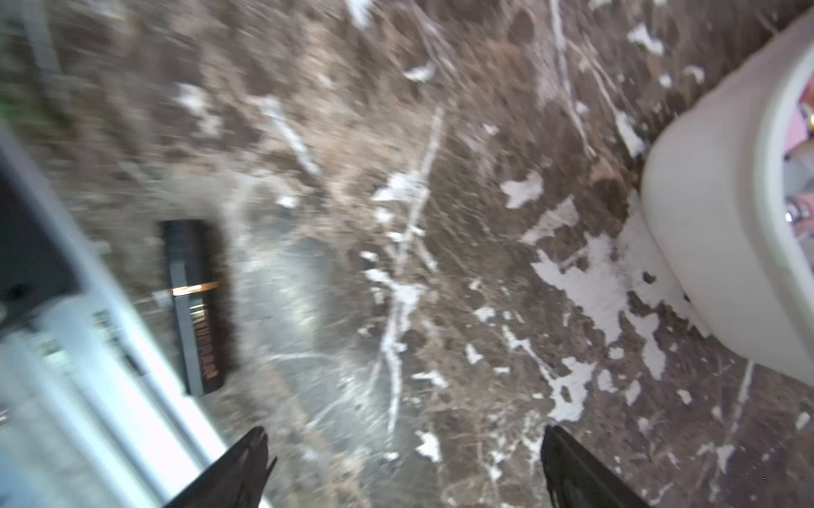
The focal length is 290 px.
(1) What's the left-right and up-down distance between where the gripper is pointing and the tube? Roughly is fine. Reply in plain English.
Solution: Just 105 mm to the left and 3 mm up.
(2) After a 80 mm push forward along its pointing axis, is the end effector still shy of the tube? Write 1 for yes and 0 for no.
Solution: 0
